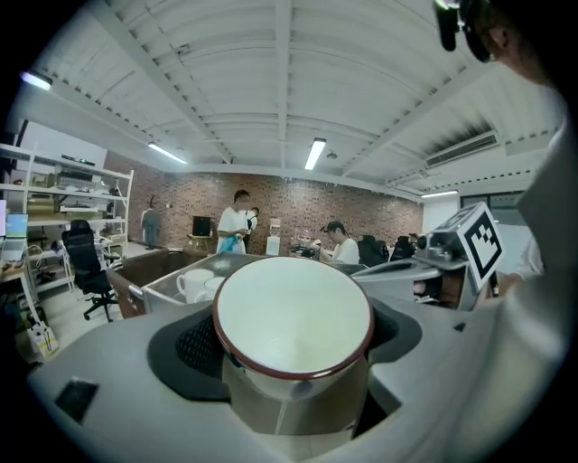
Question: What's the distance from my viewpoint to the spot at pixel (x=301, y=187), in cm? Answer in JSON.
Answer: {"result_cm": 357}

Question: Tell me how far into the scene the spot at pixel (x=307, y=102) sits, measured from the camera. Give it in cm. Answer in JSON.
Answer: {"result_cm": 147}

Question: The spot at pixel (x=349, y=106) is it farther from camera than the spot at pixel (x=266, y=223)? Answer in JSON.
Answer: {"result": false}

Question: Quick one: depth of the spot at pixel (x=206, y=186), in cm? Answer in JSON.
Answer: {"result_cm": 338}

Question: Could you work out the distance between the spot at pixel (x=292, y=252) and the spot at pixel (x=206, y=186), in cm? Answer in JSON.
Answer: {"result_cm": 298}

